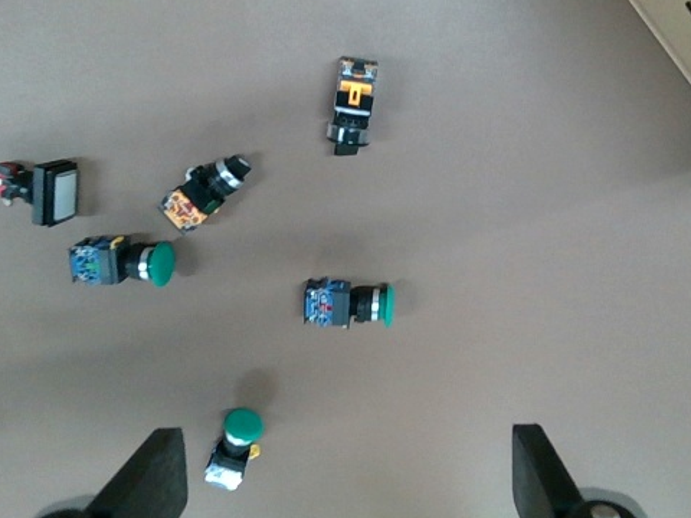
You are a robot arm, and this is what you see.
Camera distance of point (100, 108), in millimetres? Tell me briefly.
The camera is separated from point (100, 108) by 459 millimetres.
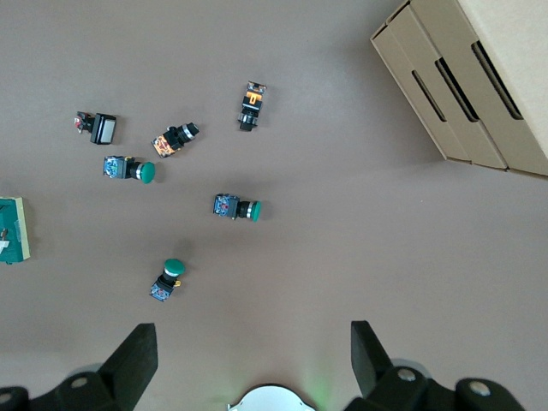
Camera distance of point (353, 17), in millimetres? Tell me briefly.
The camera is separated from point (353, 17) by 517 millimetres.
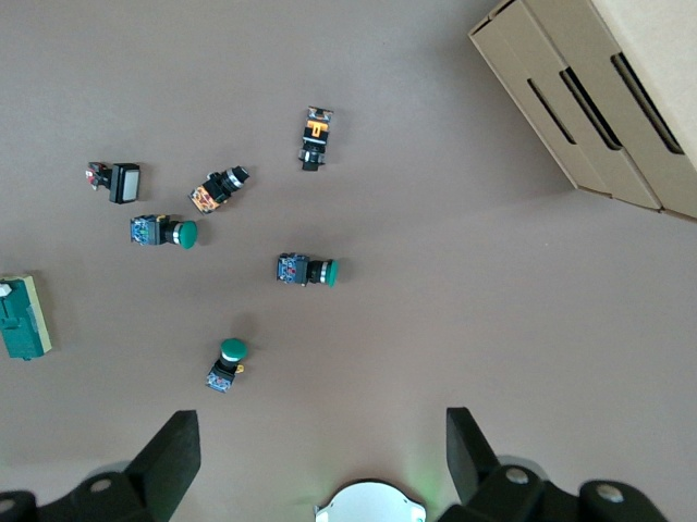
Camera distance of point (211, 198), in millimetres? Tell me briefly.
The camera is separated from point (211, 198) by 534 millimetres.
